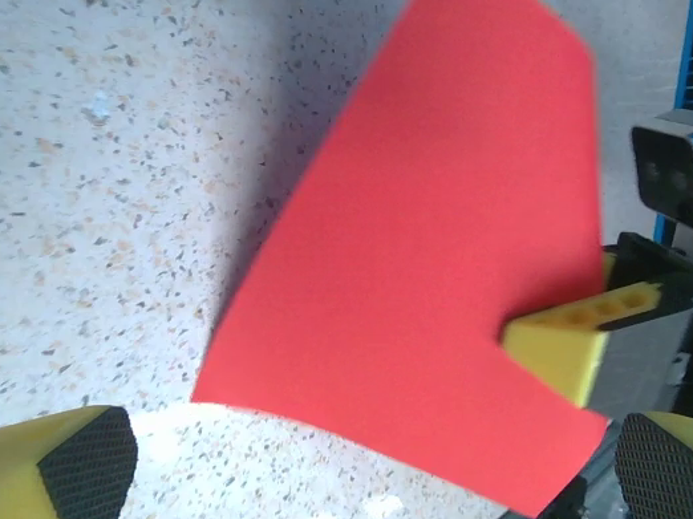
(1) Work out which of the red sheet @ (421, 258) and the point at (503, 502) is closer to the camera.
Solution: the red sheet @ (421, 258)
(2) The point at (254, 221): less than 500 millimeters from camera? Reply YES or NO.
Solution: YES
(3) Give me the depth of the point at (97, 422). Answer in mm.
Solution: 84 millimeters
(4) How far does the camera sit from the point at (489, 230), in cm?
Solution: 19.4 centimeters
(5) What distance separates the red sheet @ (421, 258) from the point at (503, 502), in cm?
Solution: 14.2 centimeters
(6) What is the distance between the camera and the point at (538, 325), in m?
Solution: 0.205 meters
